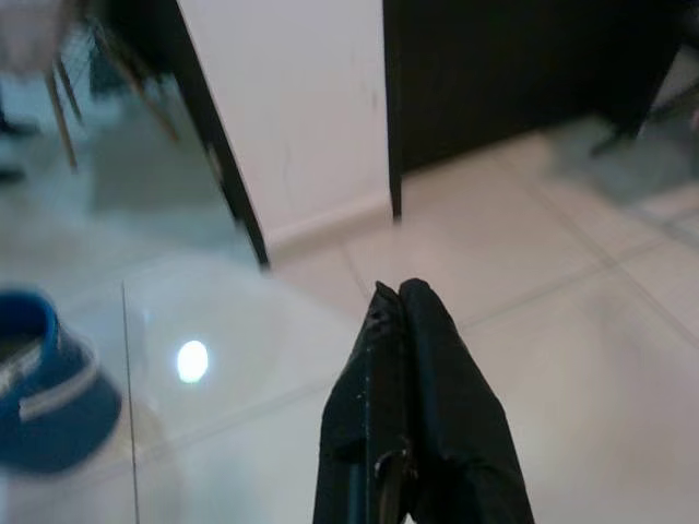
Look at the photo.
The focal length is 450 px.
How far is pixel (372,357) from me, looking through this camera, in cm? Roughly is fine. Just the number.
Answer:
7
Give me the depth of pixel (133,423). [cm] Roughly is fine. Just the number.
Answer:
93
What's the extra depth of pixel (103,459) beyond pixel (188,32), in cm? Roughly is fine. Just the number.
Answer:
17
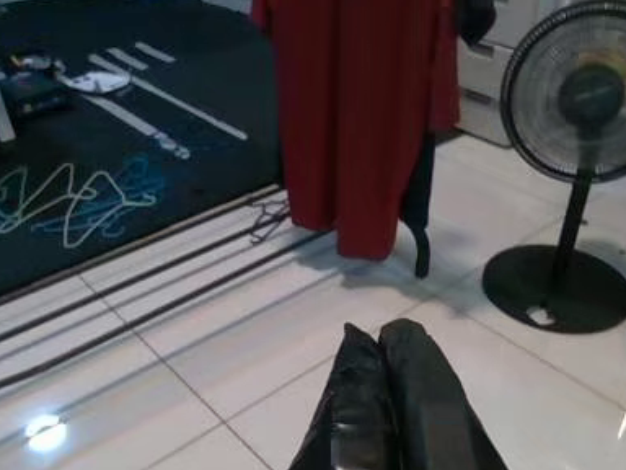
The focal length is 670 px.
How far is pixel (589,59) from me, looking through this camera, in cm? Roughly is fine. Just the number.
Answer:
120
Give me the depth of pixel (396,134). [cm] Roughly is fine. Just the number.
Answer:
122
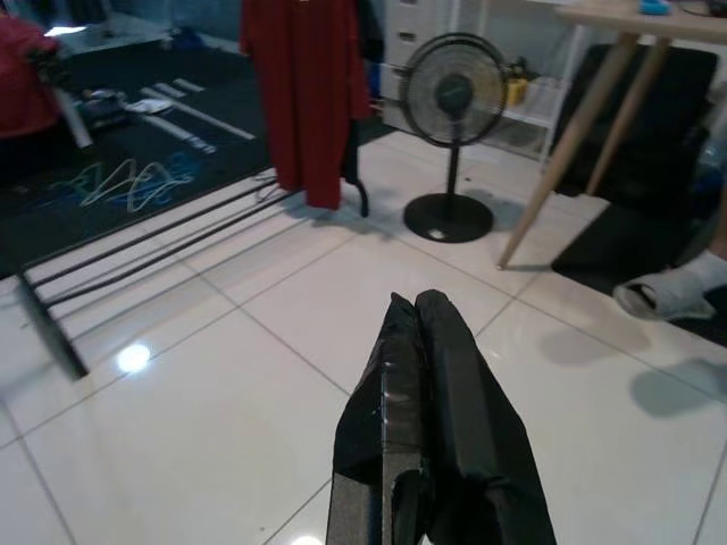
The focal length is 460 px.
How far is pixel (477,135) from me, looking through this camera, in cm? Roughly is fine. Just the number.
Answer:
135
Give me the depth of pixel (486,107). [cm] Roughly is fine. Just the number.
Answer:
134
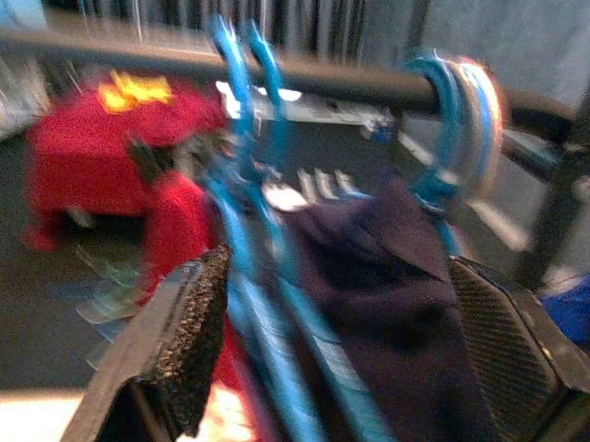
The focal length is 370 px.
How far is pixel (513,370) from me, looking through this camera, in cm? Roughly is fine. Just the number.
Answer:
8
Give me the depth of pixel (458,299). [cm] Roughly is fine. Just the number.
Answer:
11
